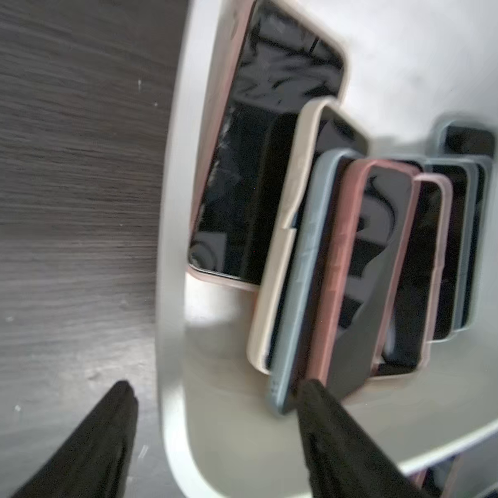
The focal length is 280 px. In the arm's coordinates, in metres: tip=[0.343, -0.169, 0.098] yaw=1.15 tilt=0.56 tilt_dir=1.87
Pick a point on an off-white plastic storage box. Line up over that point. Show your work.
Off-white plastic storage box: at (488, 59)
Where the gripper would land: (154, 314)
Offset right in the image ≈ 0.258 m
Offset up in the image ≈ 0.168 m
Image right, in the arm's axes = (cos(yaw), sin(yaw)) = (cos(1.15), sin(1.15)) = (0.408, 0.913)
Image up, in the arm's axes = (-sin(yaw), cos(yaw)) = (-0.913, 0.408)
Move = offset right × image right + offset up × image up = 0.258 × (0.408, 0.913) + 0.168 × (-0.913, 0.408) = (-0.048, 0.304) m
Goal = tip + move = (0.343, -0.169) + (-0.048, 0.304) = (0.295, 0.135) m
Distance to move = √((-0.048)² + 0.304²) = 0.308 m
Already lined up (within 0.02 m)? 0.308 ≥ 0.02, so no
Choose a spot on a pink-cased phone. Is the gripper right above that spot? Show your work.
Pink-cased phone: at (366, 339)
Where the gripper would land: (154, 314)
Offset right in the image ≈ 0.128 m
Offset up in the image ≈ -0.020 m
Image right, in the arm's axes = (cos(yaw), sin(yaw)) = (cos(1.15), sin(1.15)) = (0.408, 0.913)
Image up, in the arm's axes = (-sin(yaw), cos(yaw)) = (-0.913, 0.408)
Move = offset right × image right + offset up × image up = 0.128 × (0.408, 0.913) + (-0.020) × (-0.913, 0.408) = (0.070, 0.109) m
Goal = tip + move = (0.343, -0.169) + (0.070, 0.109) = (0.413, -0.060) m
Distance to move = √(0.070² + 0.109²) = 0.130 m
Lined up (within 0.02 m)? 0.130 ≥ 0.02, so no
